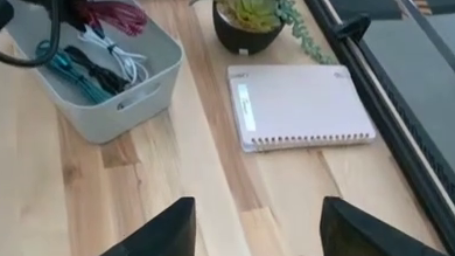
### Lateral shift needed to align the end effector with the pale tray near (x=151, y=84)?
left 3.5 in

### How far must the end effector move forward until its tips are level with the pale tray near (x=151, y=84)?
12.5 in

